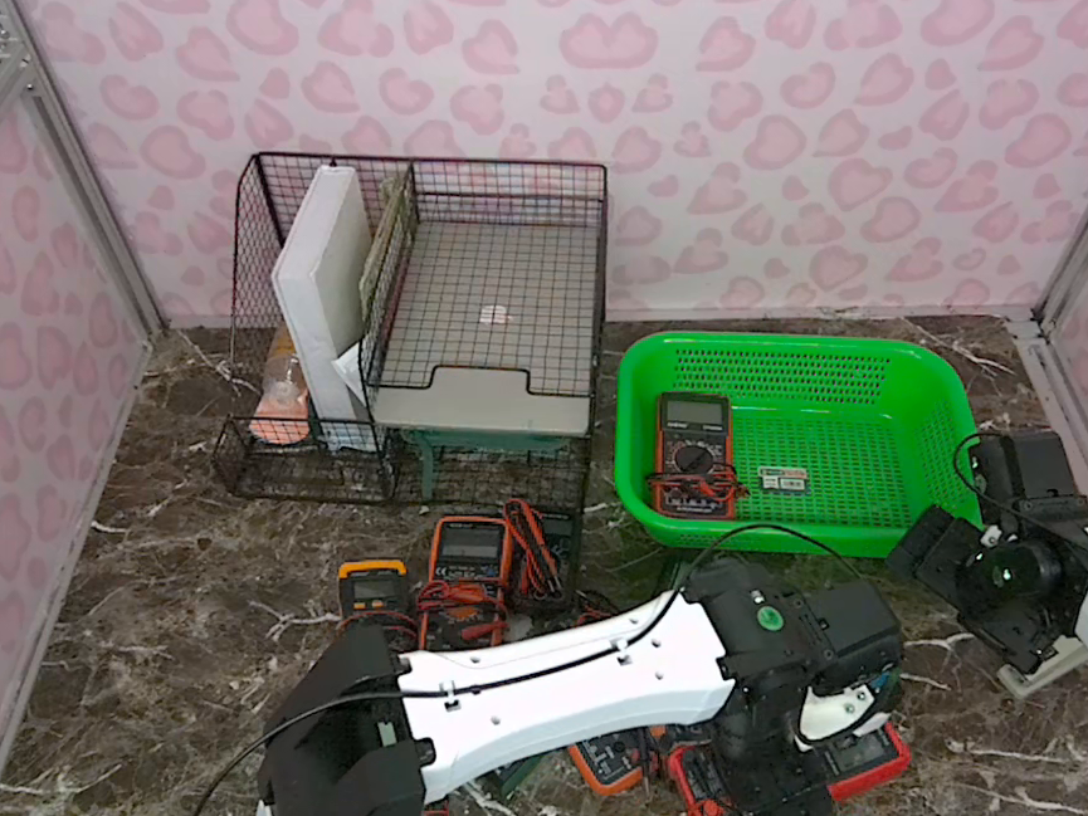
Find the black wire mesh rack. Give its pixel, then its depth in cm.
(406, 328), 106.4 cm
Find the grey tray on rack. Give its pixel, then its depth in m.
(474, 312), 1.081 m
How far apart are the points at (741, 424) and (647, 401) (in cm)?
11.8
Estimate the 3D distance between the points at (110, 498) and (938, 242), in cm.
104.4
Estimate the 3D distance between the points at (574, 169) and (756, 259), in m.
0.293
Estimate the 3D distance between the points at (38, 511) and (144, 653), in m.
0.217
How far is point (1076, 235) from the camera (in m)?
1.168
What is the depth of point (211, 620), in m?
0.970
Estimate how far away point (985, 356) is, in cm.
119.1
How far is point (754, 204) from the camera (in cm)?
114.4
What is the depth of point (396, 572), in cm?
97.0
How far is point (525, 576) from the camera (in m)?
0.946
